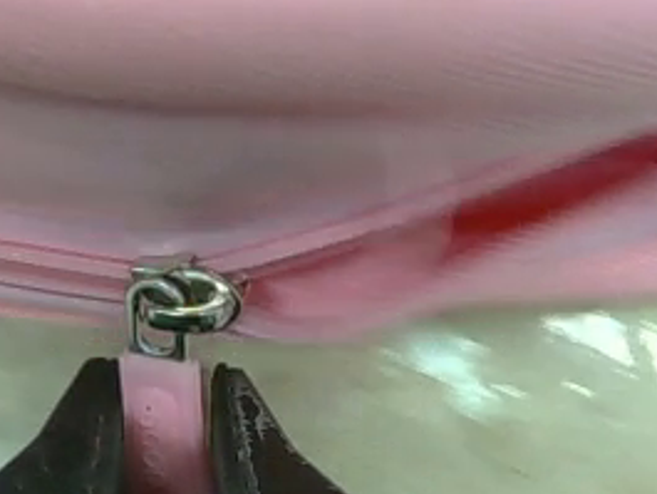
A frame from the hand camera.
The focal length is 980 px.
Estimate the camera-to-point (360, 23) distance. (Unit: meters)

It's roughly 0.081 m from the lens.

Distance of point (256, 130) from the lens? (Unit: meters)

That's 0.095 m.

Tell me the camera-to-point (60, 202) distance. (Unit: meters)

Around 0.112 m.

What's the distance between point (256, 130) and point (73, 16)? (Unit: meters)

It comes to 0.023 m.

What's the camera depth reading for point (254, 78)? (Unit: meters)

Its depth is about 0.085 m.

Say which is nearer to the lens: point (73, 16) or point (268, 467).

The closer one is point (73, 16).

